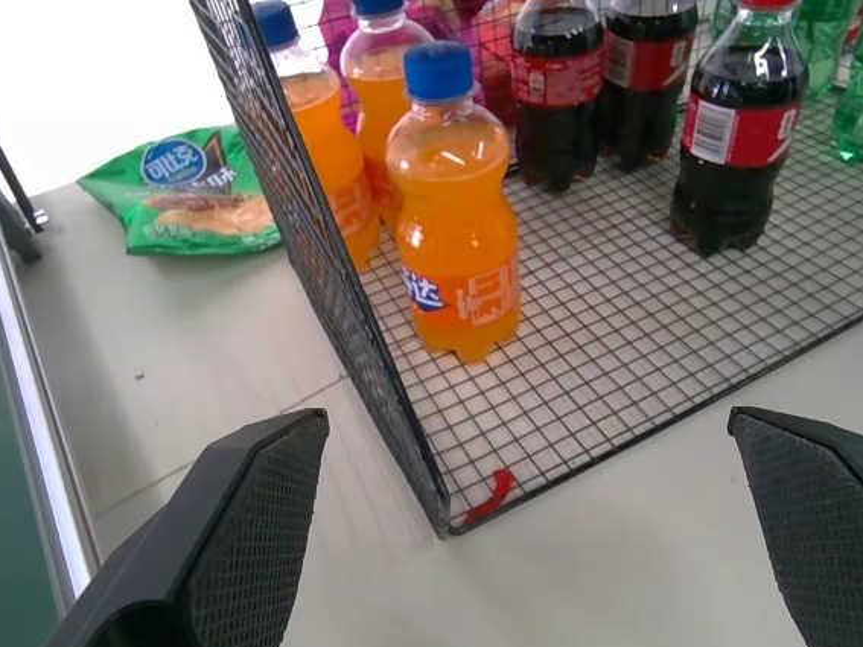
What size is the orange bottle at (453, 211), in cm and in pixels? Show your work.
Real span ≈ 15.9 cm
Edges: (438, 41), (467, 361)
Span in pixels = sqrt((467 - 438)^2 + (361 - 41)^2) = 321 px
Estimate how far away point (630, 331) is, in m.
0.343
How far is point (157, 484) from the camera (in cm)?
30.4
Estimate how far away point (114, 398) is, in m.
0.350
